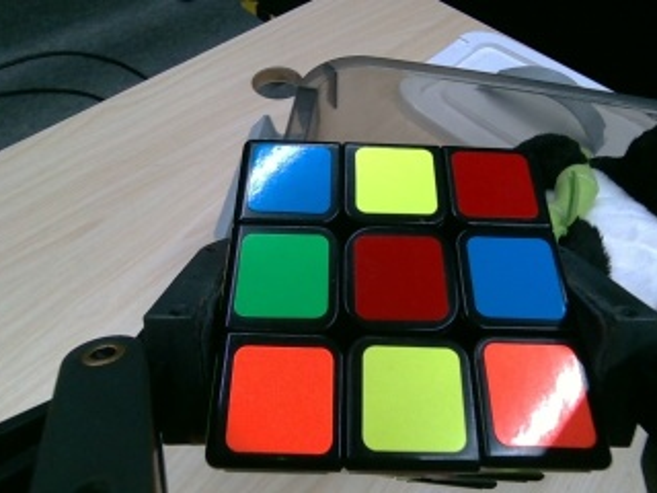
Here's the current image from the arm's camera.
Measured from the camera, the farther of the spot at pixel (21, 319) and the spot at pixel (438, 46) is the spot at pixel (438, 46).
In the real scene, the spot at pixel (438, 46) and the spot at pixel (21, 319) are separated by 45.1 cm, point to point.
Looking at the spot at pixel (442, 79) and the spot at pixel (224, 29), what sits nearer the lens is the spot at pixel (442, 79).
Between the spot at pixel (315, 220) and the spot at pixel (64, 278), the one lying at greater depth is the spot at pixel (64, 278).
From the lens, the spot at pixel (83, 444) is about 5.2 cm away.
